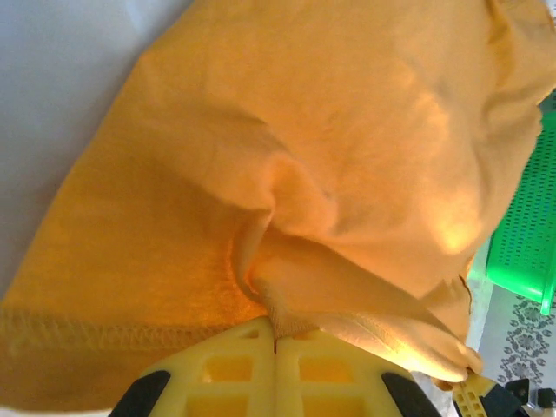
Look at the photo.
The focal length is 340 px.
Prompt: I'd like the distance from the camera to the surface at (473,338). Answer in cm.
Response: about 63.6 centimetres

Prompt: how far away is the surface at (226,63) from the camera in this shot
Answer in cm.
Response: about 12.4 centimetres

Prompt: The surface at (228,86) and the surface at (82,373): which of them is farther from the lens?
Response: the surface at (228,86)

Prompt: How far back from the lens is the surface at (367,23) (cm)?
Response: about 16.8 centimetres

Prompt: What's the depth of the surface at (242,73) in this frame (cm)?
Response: about 13.0 centimetres

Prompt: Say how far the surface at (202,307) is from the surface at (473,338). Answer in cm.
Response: about 68.4 centimetres

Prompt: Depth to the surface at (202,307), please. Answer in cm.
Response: about 12.2 centimetres

